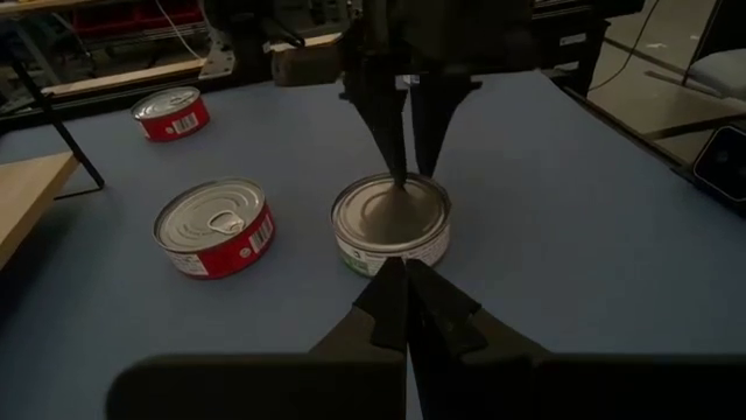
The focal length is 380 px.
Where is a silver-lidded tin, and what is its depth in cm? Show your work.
Pixel: (389, 219)
Endpoints: (335, 232), (449, 212)
Apparent size = √((449 - 335)² + (232 - 212)²) = 116 px
True size ≈ 7.8 cm
Depth = focal length · true size / apparent size = 380 · 7.8 / 116 = 25.6 cm
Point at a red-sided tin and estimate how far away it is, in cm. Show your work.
Pixel: (213, 231)
Endpoints: (167, 253), (266, 204)
Apparent size = √((266 - 167)² + (253 - 204)²) = 110 px
True size ≈ 7.8 cm
Depth = focal length · true size / apparent size = 380 · 7.8 / 110 = 26.9 cm
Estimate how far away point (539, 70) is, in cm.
48.5
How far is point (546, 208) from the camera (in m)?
0.299
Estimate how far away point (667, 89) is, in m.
1.943
